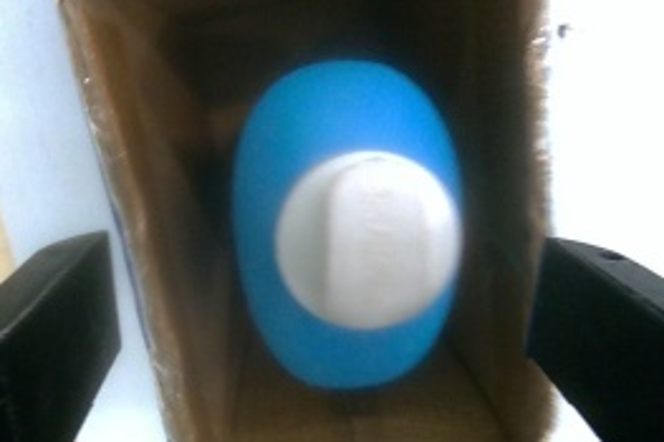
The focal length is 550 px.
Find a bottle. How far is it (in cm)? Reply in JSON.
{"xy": [344, 135], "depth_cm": 10.8}
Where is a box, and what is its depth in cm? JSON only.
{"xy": [150, 258], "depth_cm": 13.3}
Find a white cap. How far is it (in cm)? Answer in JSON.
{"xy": [369, 238], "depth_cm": 10.0}
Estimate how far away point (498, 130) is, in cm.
13.4
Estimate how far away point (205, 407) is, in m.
0.161
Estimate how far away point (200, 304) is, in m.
0.177
